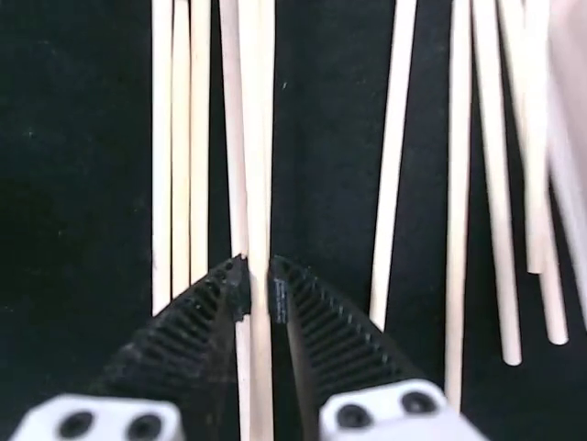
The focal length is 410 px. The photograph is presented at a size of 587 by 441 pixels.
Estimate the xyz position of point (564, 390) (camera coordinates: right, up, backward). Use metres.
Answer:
(0.106, -0.069, -0.168)

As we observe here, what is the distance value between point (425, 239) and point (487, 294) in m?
0.034

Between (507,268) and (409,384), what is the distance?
0.093 m

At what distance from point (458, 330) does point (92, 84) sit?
15.3 cm

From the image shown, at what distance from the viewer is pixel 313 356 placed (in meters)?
0.092

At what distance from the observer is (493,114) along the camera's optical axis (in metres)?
0.141

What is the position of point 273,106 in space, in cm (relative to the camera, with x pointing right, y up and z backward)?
(-1.0, 3.8, -13.7)

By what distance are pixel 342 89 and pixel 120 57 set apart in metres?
0.071

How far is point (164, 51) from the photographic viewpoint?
0.428 ft

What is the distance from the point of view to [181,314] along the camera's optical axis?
0.333 ft

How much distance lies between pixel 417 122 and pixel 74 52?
11.3 cm

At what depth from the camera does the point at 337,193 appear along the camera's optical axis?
14.5cm

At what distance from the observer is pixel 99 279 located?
5.69 inches

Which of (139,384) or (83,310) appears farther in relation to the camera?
(83,310)

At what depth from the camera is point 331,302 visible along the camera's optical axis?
0.108 meters

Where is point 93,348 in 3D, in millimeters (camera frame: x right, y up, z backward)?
(-76, -46, -150)

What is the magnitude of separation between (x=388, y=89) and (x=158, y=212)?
0.088 metres

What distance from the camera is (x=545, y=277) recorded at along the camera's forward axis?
0.513 ft

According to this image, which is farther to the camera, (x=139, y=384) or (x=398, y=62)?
(x=398, y=62)

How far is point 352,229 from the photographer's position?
0.148 m

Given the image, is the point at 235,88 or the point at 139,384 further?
the point at 235,88
